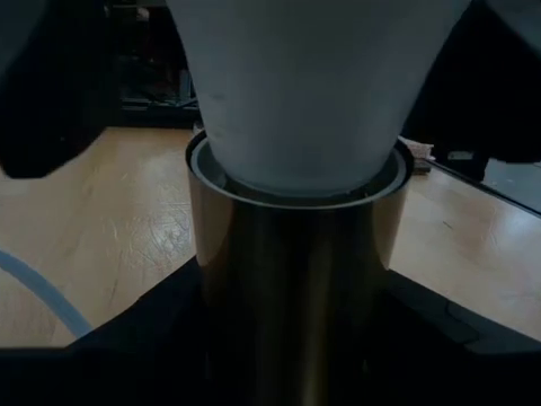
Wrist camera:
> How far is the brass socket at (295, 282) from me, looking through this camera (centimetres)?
about 6.5 cm
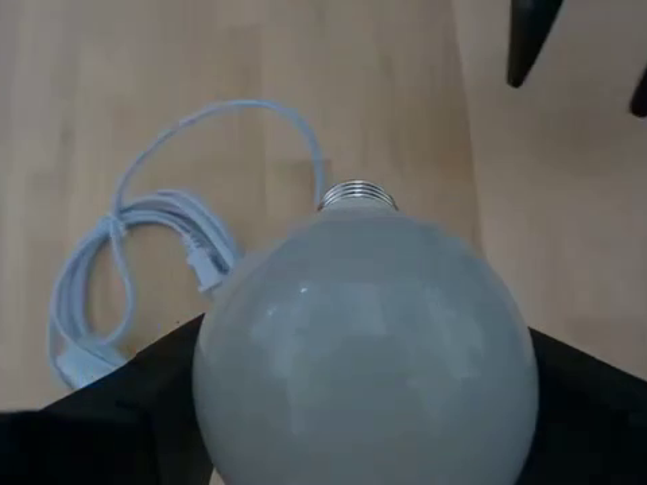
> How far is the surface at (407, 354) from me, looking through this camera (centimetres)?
about 6.2 cm
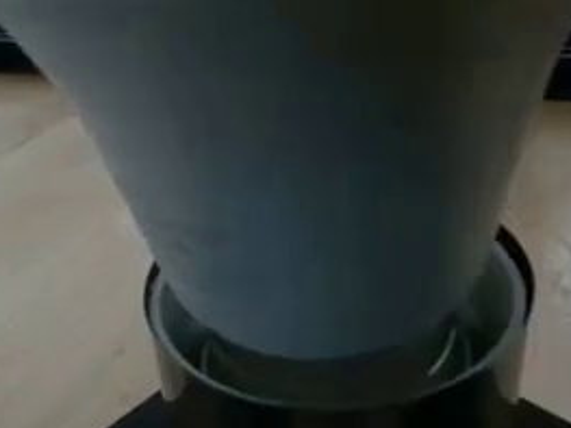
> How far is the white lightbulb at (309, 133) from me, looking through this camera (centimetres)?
about 5.2 cm
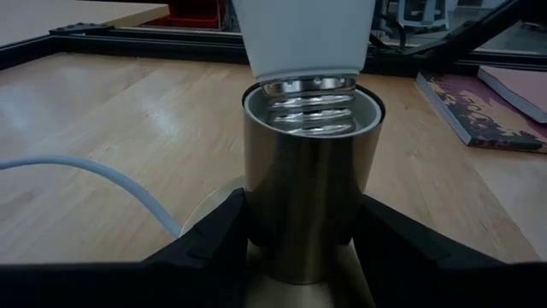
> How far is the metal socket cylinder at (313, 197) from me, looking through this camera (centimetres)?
about 7.4 cm
